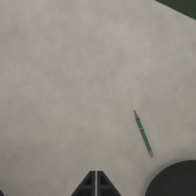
[request] Guess how far point column 88, row 61 is from the lens. Measure in cm. Roughly is fine. Return JSON.
[reply] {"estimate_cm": 33}
[request] How far off is the pencil located at column 143, row 134 from whoever took this picture (cm)? Roughly is fine. Return JSON.
[reply] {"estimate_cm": 35}
[request] Point column 50, row 18 is how far from the pencil located at column 143, row 134 (cm)? Roughly is fine. Return JSON.
[reply] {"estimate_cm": 26}
[request] Work out how far point column 4, row 182 is from the camera's viewpoint. Measure in cm. Roughly is fine. Return JSON.
[reply] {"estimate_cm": 38}
